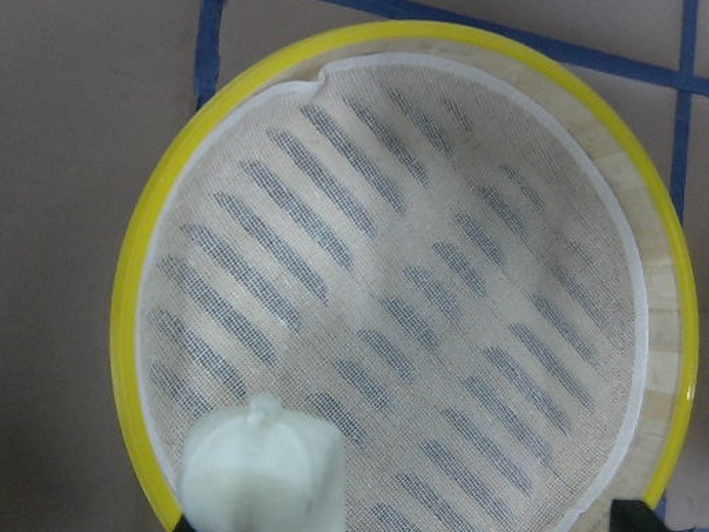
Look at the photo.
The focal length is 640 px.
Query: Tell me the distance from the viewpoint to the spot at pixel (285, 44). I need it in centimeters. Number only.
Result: 27.1
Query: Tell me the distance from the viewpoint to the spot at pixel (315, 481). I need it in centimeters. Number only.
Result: 15.3
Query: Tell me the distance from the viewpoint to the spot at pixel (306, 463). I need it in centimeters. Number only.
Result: 15.2
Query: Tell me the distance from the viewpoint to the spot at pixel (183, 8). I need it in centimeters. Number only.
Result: 25.8
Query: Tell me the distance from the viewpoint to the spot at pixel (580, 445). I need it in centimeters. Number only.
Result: 27.8
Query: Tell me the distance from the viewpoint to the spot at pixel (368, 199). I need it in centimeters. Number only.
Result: 26.2
